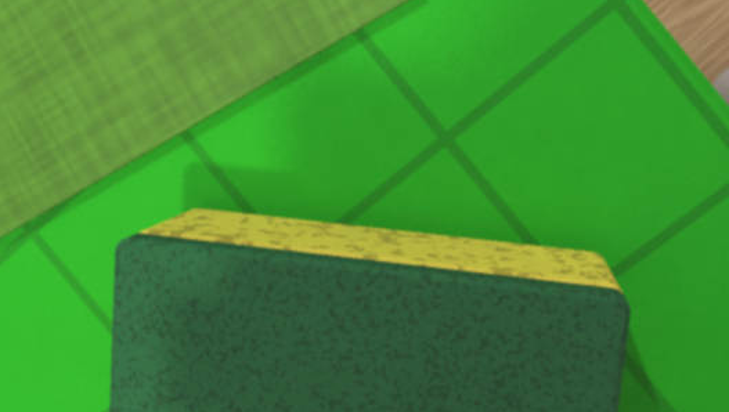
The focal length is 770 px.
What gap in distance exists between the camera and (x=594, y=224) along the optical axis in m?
0.155

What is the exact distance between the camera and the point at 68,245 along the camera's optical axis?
176mm

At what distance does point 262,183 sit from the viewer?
0.544ft

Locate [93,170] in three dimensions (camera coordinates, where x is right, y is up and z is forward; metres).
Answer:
(-0.059, 0.008, 0.170)

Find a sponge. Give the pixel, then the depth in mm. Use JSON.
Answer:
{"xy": [360, 362], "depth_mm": 133}

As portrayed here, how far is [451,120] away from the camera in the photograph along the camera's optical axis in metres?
0.156

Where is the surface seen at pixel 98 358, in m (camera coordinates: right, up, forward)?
(-0.060, -0.035, 0.180)

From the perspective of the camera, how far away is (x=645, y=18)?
146 millimetres

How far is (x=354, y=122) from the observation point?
0.525 feet

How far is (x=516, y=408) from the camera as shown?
12.9 cm

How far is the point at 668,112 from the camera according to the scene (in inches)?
5.85

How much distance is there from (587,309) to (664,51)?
2.23 inches
